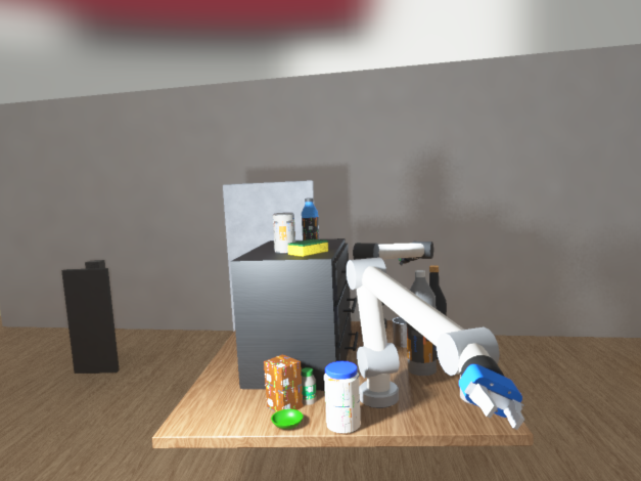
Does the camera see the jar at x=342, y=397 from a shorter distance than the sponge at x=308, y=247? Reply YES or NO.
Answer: YES
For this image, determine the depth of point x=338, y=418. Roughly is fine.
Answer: around 1.1 m
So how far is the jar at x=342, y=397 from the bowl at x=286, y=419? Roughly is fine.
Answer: around 0.2 m
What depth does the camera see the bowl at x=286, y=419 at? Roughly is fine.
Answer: around 1.1 m
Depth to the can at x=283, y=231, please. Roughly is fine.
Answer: around 1.4 m
